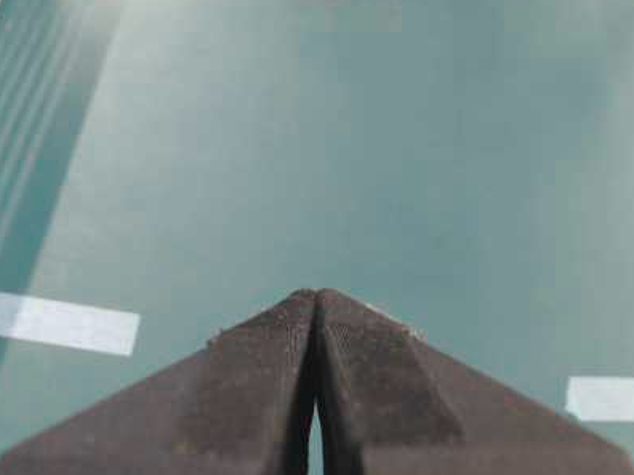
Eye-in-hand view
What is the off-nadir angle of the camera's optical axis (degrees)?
47 deg

